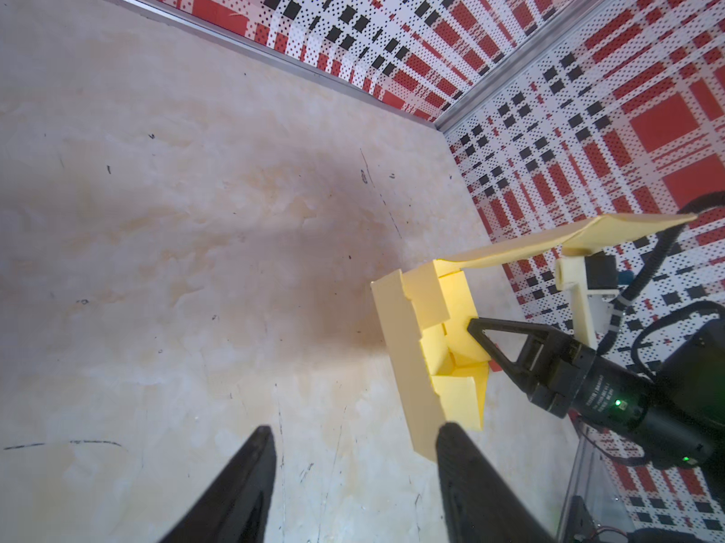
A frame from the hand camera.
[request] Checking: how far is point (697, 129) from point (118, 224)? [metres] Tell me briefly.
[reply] As the crow flies, point (697, 129) to point (118, 224) is 0.834 metres.
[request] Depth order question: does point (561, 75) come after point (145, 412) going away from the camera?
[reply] yep
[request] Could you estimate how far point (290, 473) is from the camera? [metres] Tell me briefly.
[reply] The camera is separated from point (290, 473) by 0.235 metres.
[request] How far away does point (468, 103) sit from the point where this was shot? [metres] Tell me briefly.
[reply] Point (468, 103) lies at roughly 0.733 metres from the camera.
